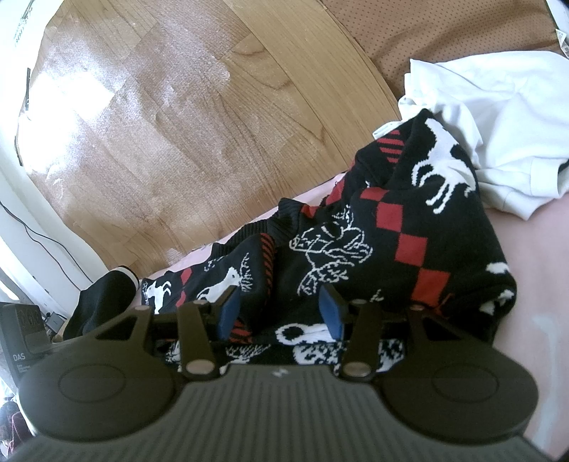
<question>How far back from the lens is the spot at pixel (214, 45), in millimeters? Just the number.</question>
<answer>242</answer>
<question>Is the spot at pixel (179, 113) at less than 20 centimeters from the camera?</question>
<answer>Nope</answer>
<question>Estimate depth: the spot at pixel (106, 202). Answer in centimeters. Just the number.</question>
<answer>44.3</answer>
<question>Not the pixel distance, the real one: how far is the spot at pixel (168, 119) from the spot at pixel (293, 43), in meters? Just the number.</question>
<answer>0.202</answer>
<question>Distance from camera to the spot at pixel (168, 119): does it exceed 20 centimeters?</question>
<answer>Yep</answer>
